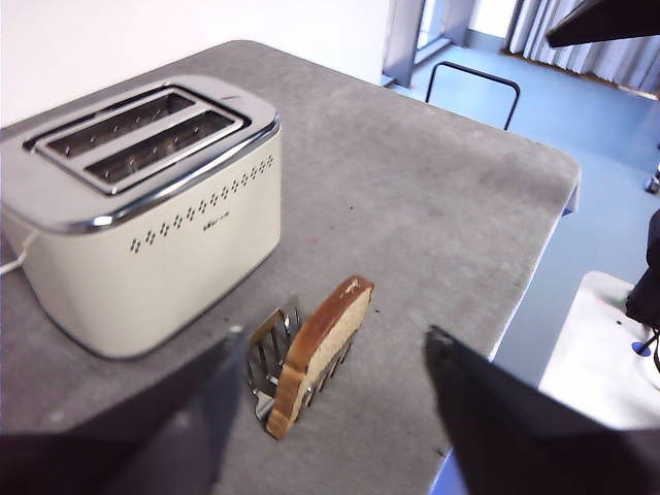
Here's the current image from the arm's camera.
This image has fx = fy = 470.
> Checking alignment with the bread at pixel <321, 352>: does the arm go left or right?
Left, as far as I can tell.
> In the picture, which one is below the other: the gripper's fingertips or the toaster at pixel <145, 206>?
In the picture, the gripper's fingertips are below the toaster at pixel <145, 206>.
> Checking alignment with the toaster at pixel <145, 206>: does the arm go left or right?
Left, as far as I can tell.
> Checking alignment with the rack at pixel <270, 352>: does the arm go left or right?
Left, as far as I can tell.
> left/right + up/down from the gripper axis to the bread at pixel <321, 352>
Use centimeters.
In the tool frame, pointing the fingers straight at the bread at pixel <321, 352> calls for a shift of 1.2 centimeters to the left and 12.0 centimeters down.
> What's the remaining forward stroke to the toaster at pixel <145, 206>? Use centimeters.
Roughly 22.9 centimeters ahead of the tips.
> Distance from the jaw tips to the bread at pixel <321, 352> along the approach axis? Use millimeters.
180 millimeters more.
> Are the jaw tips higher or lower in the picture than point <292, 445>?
In the picture, the jaw tips appear higher than point <292, 445>.
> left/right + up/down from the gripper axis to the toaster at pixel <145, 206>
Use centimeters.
Go 14.5 centimeters to the left and 2.4 centimeters down.
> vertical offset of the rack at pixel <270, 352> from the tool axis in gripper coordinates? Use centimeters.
The gripper's vertical error to the rack at pixel <270, 352>, expressed in its own frame, is 19.5 centimeters down.
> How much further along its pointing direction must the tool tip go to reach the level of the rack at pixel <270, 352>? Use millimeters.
295 millimeters in the pointing direction.
